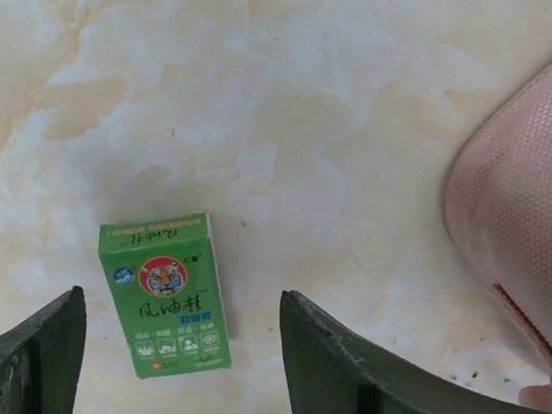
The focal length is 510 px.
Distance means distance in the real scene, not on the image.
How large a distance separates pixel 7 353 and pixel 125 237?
6.8 centimetres

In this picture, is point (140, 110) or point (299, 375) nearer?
point (299, 375)

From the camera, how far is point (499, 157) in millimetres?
147

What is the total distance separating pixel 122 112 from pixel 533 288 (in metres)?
0.12

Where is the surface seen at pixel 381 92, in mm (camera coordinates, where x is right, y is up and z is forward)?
(30, 33, 154)

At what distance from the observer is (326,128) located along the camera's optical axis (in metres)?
0.16

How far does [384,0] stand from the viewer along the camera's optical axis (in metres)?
0.14

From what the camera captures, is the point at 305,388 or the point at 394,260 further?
the point at 394,260

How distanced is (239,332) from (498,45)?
0.412 ft

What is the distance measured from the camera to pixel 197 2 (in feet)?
0.45

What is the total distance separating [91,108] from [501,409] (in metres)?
0.12

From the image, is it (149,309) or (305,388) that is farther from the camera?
(149,309)

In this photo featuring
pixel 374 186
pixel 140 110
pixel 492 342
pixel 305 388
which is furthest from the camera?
pixel 492 342

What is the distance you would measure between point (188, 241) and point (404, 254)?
78 mm

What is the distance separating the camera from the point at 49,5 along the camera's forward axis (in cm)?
13.0

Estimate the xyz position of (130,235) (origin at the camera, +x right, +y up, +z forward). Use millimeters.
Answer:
(-46, -9, 155)

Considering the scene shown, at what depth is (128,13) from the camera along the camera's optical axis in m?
0.13

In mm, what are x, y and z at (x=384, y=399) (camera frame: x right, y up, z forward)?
(16, -29, 78)

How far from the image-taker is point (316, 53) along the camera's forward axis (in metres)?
0.15

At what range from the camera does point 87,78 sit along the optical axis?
0.461 ft

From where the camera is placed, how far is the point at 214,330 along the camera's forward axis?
166mm

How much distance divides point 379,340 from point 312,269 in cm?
4.5

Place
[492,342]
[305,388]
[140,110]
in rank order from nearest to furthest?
[305,388] < [140,110] < [492,342]
